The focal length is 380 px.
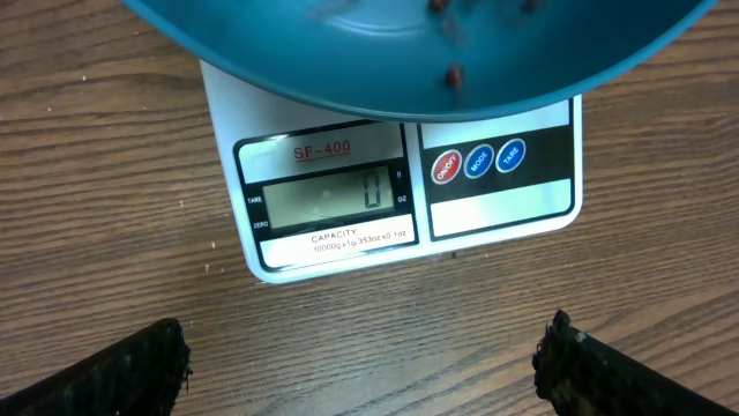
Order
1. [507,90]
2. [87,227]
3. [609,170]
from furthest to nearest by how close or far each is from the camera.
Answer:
1. [609,170]
2. [87,227]
3. [507,90]

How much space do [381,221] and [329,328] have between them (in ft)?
0.200

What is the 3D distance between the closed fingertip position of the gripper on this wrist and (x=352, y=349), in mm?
94

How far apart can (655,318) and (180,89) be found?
261mm

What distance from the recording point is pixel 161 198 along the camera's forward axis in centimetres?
16.5

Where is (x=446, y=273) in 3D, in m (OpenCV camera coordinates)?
(0.037, 0.031, 0.183)

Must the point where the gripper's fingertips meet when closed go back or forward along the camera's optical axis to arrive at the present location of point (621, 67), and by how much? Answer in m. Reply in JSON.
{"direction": "back", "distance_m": 0.020}

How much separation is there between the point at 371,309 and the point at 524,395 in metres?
0.096

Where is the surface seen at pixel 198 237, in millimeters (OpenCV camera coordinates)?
(-78, 13, 169)

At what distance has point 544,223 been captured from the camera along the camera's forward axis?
17.0 centimetres

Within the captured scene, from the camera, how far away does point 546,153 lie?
6.40 inches

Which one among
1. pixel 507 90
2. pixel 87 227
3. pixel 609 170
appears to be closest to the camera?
pixel 507 90

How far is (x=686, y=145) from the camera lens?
189 mm

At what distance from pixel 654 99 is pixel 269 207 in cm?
19.3

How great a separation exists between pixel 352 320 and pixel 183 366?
0.095 meters

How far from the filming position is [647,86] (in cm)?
18.4

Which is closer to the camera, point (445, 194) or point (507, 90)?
point (507, 90)

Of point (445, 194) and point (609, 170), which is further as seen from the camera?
point (609, 170)

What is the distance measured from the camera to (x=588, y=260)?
0.190m

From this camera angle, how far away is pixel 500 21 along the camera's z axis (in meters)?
0.129

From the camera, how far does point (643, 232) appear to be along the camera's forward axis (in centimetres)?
19.2

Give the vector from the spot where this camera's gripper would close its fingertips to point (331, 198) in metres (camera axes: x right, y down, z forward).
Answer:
(-0.015, -0.038, 0.060)

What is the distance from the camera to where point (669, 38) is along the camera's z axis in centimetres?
7.4

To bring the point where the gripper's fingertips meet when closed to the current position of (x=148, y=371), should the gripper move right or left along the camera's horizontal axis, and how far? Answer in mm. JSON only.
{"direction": "left", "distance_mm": 47}

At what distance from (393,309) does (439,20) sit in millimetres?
128

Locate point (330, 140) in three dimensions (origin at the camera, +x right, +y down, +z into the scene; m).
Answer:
(-0.016, -0.027, 0.150)

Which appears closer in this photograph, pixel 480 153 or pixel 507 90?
pixel 507 90
